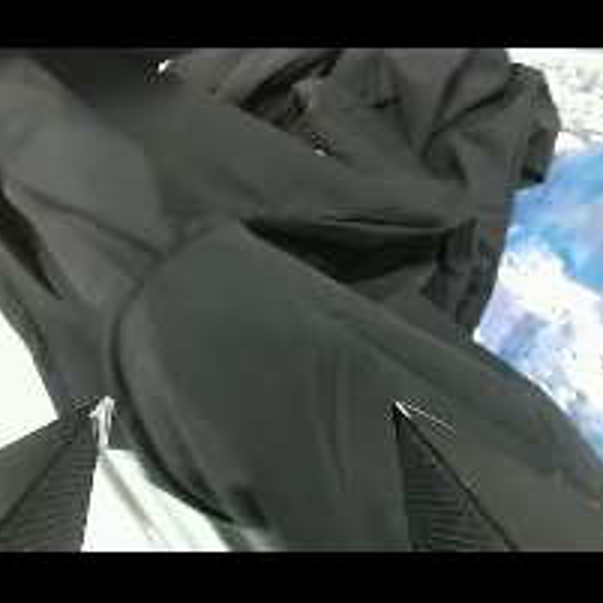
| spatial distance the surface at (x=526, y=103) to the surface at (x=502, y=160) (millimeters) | 41 |
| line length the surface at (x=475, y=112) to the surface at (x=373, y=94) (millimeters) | 68 |
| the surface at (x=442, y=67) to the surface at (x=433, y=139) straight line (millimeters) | 47 |
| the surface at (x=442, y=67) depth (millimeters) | 471 |
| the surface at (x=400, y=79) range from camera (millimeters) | 481 |
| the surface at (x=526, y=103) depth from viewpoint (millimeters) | 458 |
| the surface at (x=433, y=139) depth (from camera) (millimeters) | 469 |
